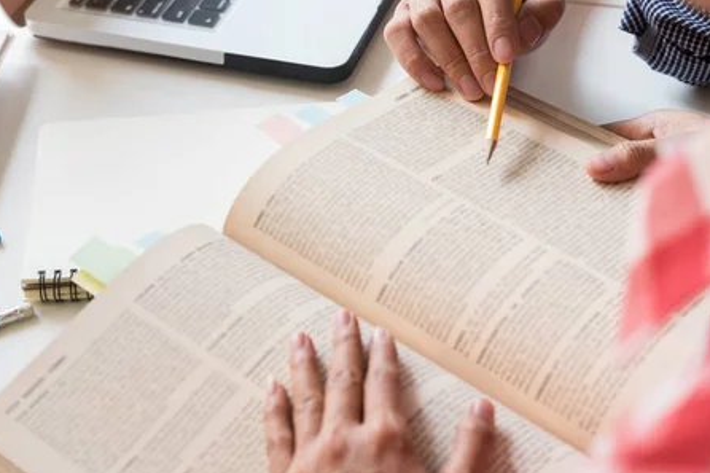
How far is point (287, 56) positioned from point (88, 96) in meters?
0.18

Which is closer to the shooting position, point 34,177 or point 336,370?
point 336,370

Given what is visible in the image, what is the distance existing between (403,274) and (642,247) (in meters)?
0.30

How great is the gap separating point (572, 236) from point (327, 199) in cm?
17

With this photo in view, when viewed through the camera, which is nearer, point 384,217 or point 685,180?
point 685,180

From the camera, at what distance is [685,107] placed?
856mm

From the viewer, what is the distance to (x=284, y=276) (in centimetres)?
71

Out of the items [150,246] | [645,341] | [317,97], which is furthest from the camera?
[317,97]

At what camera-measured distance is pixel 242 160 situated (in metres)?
0.85

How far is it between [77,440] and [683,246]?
1.32ft

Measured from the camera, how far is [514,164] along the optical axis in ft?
2.50

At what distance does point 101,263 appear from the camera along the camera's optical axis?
29.4 inches

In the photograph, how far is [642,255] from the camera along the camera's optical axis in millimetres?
401

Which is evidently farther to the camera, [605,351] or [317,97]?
[317,97]

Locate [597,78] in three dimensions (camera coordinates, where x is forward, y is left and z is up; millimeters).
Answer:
(882, -209, 135)

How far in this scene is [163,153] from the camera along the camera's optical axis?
86 cm

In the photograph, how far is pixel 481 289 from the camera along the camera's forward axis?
2.20 feet

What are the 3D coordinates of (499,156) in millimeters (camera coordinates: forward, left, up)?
(769, -108, 59)

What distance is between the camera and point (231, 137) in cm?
87

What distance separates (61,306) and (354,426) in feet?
0.83

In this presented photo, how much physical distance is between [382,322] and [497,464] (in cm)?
13

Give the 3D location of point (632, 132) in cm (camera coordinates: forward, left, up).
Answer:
(81, -22, 8)

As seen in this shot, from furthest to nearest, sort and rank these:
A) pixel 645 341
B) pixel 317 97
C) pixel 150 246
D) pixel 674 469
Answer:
1. pixel 317 97
2. pixel 150 246
3. pixel 645 341
4. pixel 674 469
